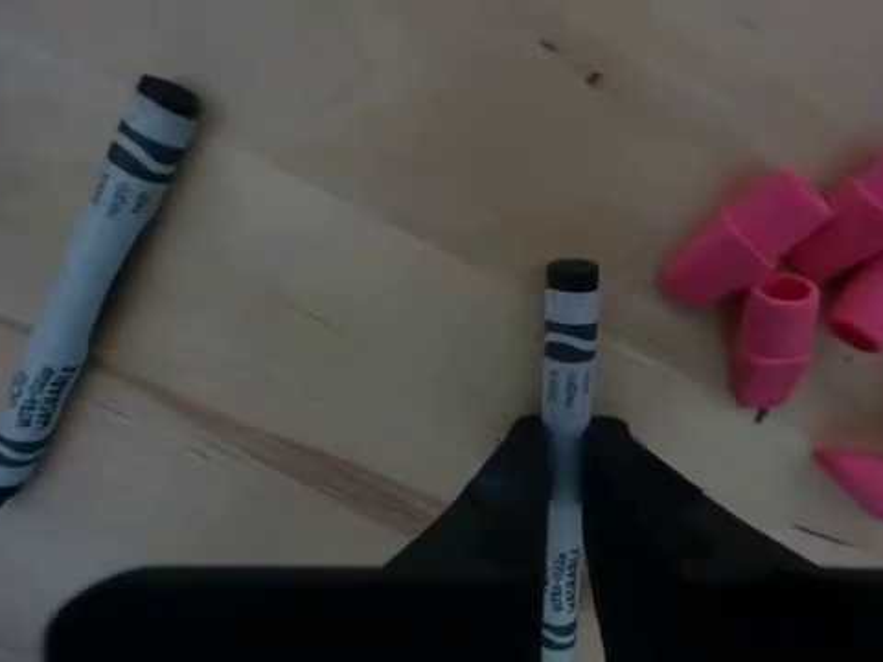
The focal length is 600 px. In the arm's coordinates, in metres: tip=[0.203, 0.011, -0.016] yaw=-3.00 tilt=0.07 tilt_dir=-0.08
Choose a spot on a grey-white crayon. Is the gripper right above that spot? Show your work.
Grey-white crayon: at (567, 350)
Going straight down, the gripper lands at: (565, 434)
Gap right in the image ~ 0.000 m
Gap up in the image ~ 0.021 m
Image right, in the arm's axes = (cos(yaw), sin(yaw)) = (cos(-3.00), sin(-3.00)) = (-0.990, -0.141)
Image up, in the arm's axes = (-sin(yaw), cos(yaw)) = (0.141, -0.990)
Move = gap right * image right + gap up * image up = 0.000 * (-0.990, -0.141) + 0.021 * (0.141, -0.990) = (0.003, -0.021) m
Goal = tip + move = (0.203, 0.011) + (0.003, -0.021) = (0.206, -0.010) m
Distance to move = sqrt(0.003**2 + (-0.021)**2) = 0.021 m
Lined up (within 0.02 m)? 0.021 >= 0.02, so no
